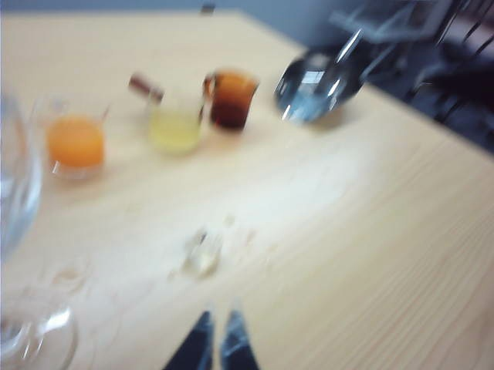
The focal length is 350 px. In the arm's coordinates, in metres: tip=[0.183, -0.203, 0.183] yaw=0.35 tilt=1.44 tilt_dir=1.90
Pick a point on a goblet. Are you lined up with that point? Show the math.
Goblet: pixel (15, 193)
Where the gripper would land if it went straight down: below the picture
Error right in the picture ~ -0.076 m
Error up in the picture ~ 0.044 m
Picture right, in the arm's axes = (cos(yaw), sin(yaw)) = (cos(0.35), sin(0.35)) = (0.939, 0.343)
Picture up, in the arm's axes = (-sin(yaw), cos(yaw)) = (-0.343, 0.939)
Move = error right * picture right + error up * picture up = -0.076 * (0.939, 0.343) + 0.044 * (-0.343, 0.939) = (-0.086, 0.015) m
Target = tip + move = (0.183, -0.203) + (-0.086, 0.015) = (0.097, -0.188) m
Distance to move = sqrt((-0.086)**2 + 0.015**2) = 0.087 m
Lined up (within 0.02 m)? 0.087 >= 0.02, so no
